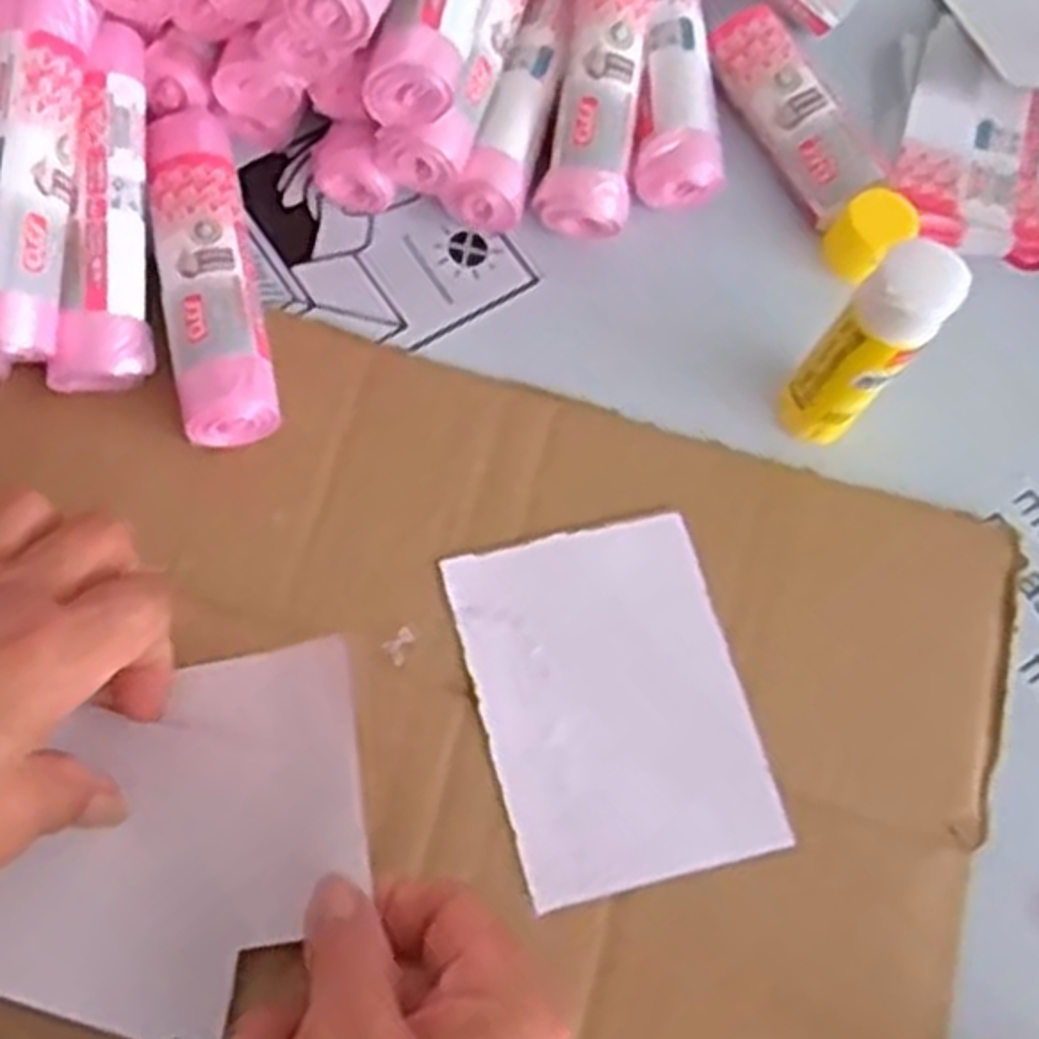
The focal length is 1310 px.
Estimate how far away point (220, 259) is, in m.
0.415
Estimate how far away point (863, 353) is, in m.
0.386
